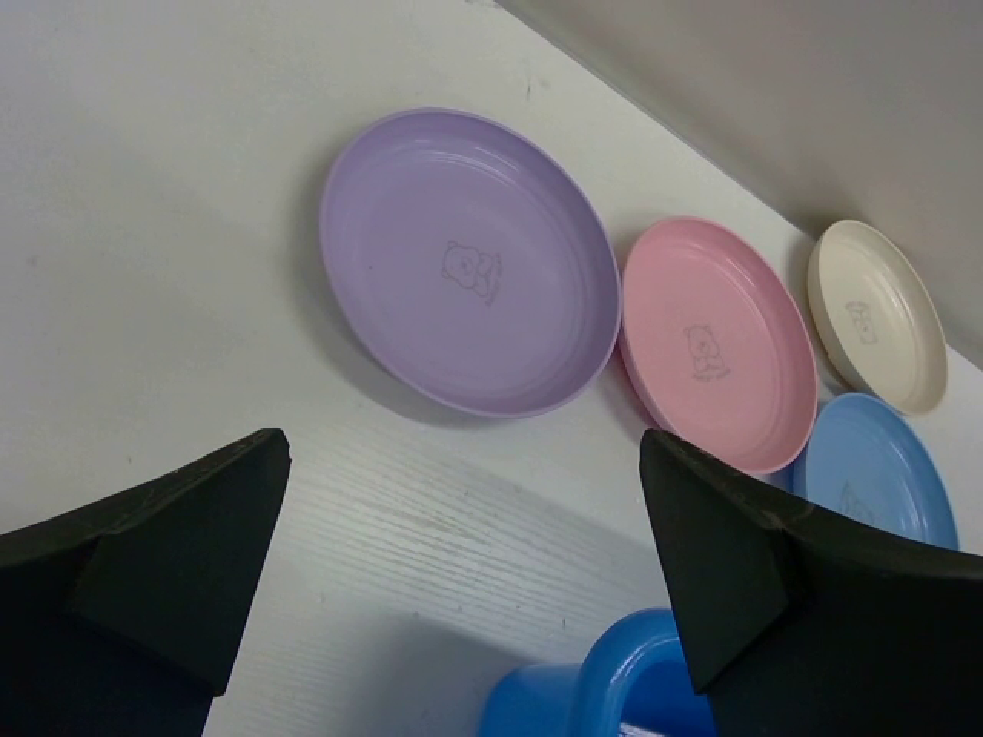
1. Should a centred tool travel away from or towards the right side of the frame to grab the pink plate at 714,338?
towards
2. After a top-bottom mirror of this image, would the part of the pink plate at 714,338 sit in the left or right half?
right
